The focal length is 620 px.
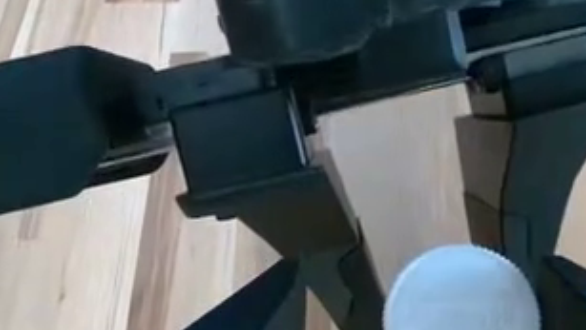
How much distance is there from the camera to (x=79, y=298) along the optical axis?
0.935 feet

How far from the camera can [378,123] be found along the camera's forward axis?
324 millimetres

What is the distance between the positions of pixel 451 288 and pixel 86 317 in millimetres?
218

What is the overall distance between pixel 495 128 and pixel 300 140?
0.049 m

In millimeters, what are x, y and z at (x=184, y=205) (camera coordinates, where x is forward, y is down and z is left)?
(124, 8, 21)

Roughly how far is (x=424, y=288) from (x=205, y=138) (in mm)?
51

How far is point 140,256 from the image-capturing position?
11.56 inches

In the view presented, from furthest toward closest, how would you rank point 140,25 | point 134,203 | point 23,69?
1. point 140,25
2. point 134,203
3. point 23,69

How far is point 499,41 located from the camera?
128 mm

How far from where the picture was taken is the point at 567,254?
0.278 metres

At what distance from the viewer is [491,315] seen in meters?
0.098

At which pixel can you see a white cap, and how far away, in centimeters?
(459, 321), 9.8 centimeters

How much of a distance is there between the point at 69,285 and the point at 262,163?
0.198 m

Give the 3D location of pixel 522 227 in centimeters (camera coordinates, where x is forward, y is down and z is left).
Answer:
(14.2, 1.5, -5.5)

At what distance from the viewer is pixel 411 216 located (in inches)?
11.58

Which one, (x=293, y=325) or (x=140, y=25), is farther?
(x=140, y=25)

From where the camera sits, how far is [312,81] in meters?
0.124

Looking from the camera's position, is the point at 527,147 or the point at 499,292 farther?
the point at 527,147
